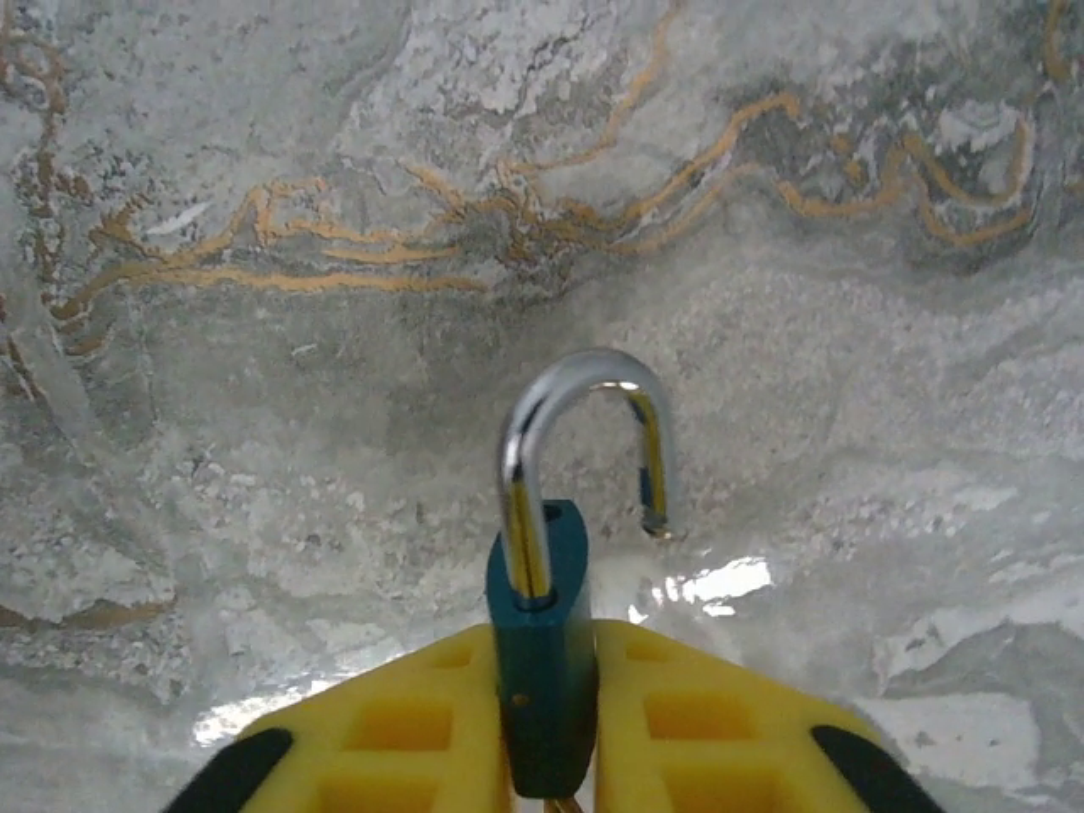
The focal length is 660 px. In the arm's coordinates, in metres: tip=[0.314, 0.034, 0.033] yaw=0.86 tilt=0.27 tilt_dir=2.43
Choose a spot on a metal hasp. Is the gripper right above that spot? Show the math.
Metal hasp: pixel (536, 575)
Where the gripper would land: (552, 657)
Gap right in the picture ≈ -0.002 m
Gap up in the picture ≈ 0.024 m
Picture right, in the arm's axes = (cos(yaw), sin(yaw)) = (cos(0.86), sin(0.86)) = (0.652, 0.758)
Picture up, in the arm's axes = (-sin(yaw), cos(yaw)) = (-0.758, 0.652)
Move = gap right × picture right + gap up × picture up = -0.002 × (0.652, 0.758) + 0.024 × (-0.758, 0.652) = (-0.019, 0.014) m
Goal = tip + move = (0.314, 0.034) + (-0.019, 0.014) = (0.295, 0.048) m
Distance to move = √((-0.019)² + 0.014²) = 0.024 m
Lined up (within 0.02 m)? 0.024 ≥ 0.02, so no
